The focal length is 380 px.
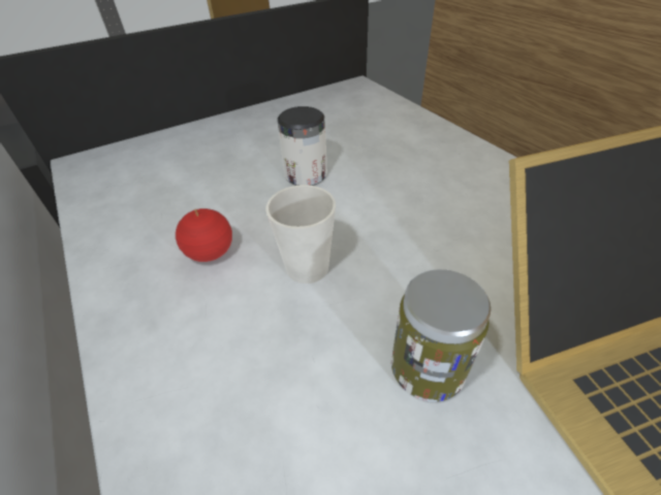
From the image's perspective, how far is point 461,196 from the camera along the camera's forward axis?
2.012 feet

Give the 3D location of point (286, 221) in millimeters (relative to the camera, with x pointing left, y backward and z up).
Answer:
(55, -484, 33)

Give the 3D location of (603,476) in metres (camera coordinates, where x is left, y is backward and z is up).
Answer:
(-0.225, -0.317, -0.189)

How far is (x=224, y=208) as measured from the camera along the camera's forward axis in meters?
0.61

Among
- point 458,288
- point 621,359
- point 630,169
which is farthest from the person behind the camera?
point 621,359

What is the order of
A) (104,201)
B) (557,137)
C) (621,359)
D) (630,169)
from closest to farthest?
(630,169)
(621,359)
(104,201)
(557,137)

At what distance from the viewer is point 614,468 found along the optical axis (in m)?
0.32

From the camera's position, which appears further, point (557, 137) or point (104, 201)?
point (557, 137)

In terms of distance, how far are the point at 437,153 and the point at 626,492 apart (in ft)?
1.80

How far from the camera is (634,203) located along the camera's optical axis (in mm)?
366

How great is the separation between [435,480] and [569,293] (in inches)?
8.45

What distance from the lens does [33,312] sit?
0.51 m

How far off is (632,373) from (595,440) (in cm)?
9.0

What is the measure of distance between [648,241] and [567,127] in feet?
1.80

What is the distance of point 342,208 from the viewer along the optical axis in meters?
0.60

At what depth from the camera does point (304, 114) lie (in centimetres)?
59.3

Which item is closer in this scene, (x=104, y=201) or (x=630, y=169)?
(x=630, y=169)

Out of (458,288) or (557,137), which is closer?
(458,288)

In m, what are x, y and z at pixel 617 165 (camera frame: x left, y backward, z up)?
(-0.261, -0.350, 0.075)

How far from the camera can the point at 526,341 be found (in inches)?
14.72

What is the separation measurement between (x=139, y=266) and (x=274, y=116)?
0.47 m

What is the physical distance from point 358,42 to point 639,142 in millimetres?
736

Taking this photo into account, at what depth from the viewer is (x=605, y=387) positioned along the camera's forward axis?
371 millimetres
